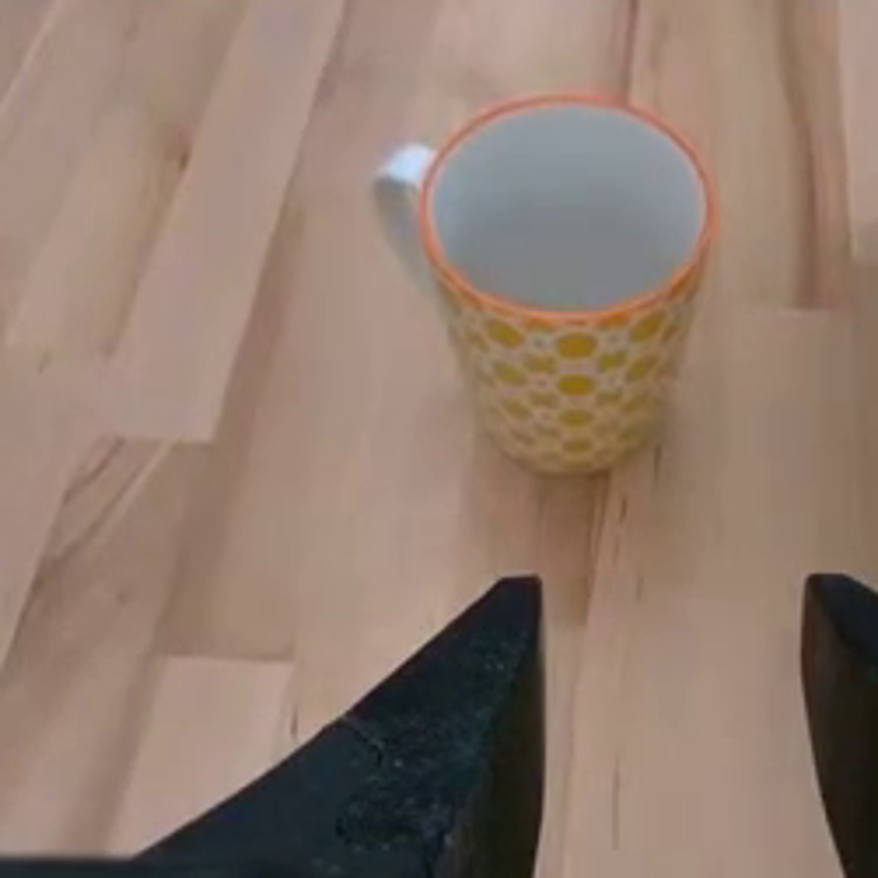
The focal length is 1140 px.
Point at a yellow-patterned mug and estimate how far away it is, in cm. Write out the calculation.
Location: (554, 218)
Edge pixels: (451, 334), (710, 205)
Apparent size = √((710 − 451)² + (334 − 205)²) = 289 px
Physical size ≈ 8.4 cm
Depth = focal length × physical size ÷ apparent size = 1140 × 8.4 ÷ 289 = 33.1 cm
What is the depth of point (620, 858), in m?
0.333
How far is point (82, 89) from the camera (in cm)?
50.3
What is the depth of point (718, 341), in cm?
43.1
